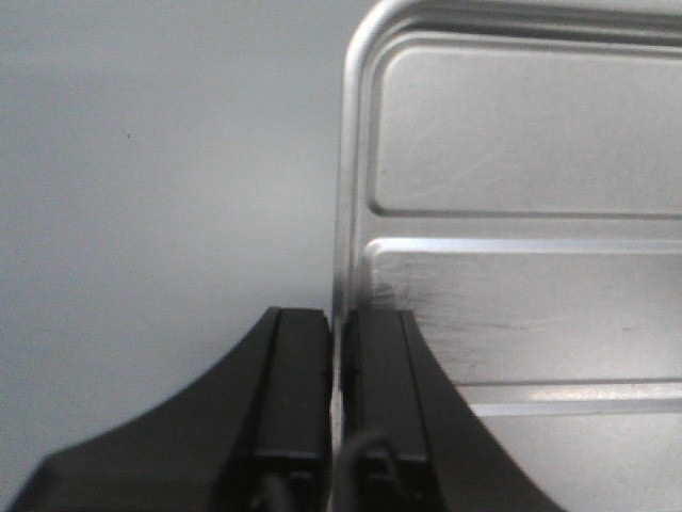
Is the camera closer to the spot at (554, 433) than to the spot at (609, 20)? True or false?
False.

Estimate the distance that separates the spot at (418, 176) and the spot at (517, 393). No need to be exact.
Best guess: 7 centimeters.

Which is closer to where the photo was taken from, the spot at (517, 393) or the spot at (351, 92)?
The spot at (351, 92), I think.

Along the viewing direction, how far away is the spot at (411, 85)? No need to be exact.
13 centimeters from the camera.

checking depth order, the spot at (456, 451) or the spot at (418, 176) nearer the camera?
Looks like the spot at (456, 451).

